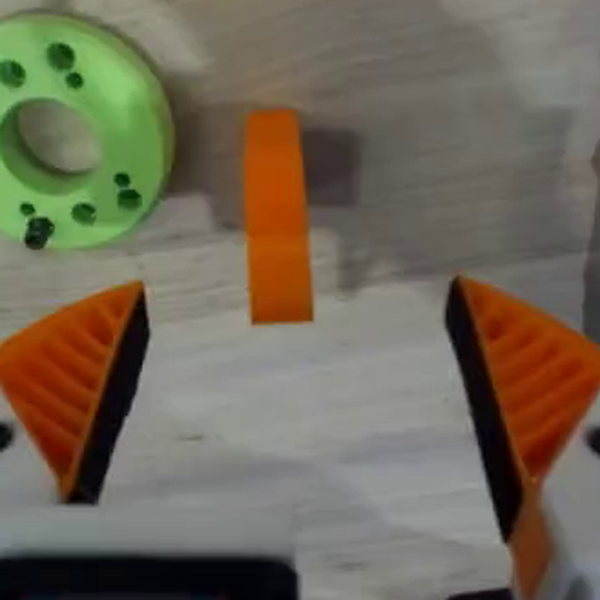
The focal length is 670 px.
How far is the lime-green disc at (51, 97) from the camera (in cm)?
25.4
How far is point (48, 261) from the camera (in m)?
0.296
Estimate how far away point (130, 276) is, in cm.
30.1
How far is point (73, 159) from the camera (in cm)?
26.9
